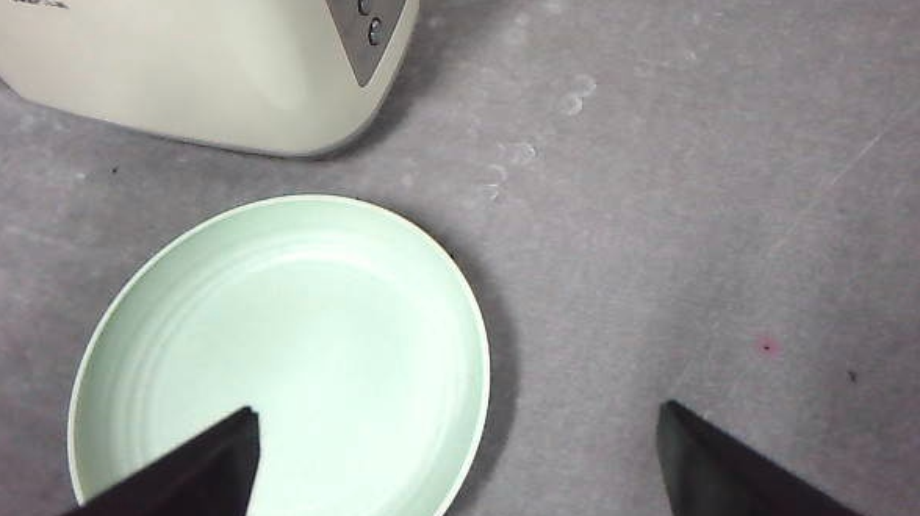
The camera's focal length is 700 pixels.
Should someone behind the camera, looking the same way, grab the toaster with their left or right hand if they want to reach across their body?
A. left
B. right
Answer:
B
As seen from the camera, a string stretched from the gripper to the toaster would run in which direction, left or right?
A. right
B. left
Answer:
B
